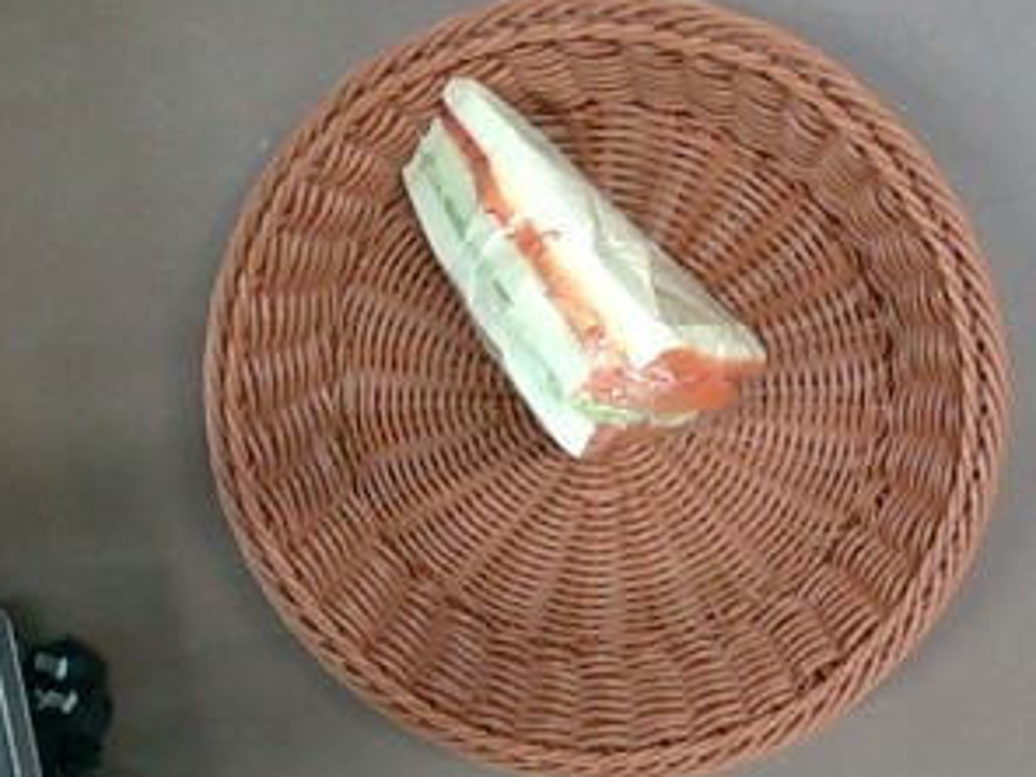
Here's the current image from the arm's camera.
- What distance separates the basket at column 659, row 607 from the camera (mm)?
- About 554 millimetres.
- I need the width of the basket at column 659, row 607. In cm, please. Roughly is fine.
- Maybe 29 centimetres.
